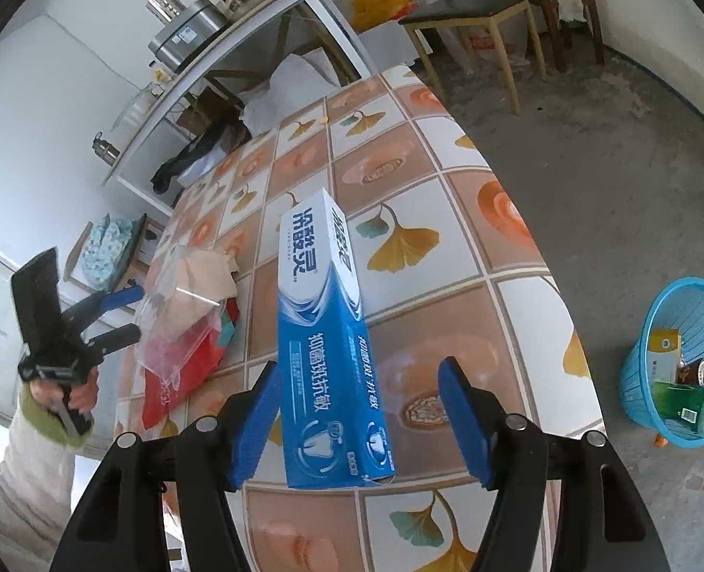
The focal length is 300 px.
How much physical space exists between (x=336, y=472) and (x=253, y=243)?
0.251m

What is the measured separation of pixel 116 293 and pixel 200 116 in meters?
1.742

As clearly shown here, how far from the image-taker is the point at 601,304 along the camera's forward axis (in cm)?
46.5

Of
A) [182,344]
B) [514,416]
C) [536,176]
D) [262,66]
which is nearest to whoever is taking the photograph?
[514,416]

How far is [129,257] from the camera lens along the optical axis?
3.691 ft

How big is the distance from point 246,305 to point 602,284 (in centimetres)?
68.3

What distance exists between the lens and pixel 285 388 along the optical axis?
0.149 meters

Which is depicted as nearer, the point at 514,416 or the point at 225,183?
the point at 514,416

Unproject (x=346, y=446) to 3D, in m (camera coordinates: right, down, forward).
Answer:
(-0.003, 0.071, 0.117)

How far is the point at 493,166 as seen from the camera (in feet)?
2.546

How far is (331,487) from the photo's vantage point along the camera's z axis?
0.112 metres

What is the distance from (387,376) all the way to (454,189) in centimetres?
13.3

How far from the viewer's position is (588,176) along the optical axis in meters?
0.585

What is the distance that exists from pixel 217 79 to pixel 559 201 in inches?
88.57

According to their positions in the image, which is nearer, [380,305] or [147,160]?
[380,305]

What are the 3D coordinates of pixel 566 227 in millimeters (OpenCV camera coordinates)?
(527, -148, 579)

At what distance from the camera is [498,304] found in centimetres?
14.1

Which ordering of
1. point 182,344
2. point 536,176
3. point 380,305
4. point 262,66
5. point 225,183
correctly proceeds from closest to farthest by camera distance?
point 380,305
point 182,344
point 225,183
point 536,176
point 262,66

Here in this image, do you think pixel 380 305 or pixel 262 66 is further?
pixel 262 66

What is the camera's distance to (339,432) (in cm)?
12.2

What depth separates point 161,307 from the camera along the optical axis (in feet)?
0.836

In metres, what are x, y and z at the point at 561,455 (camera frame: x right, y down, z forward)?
(0.060, 0.049, 0.059)

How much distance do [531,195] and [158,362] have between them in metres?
0.872
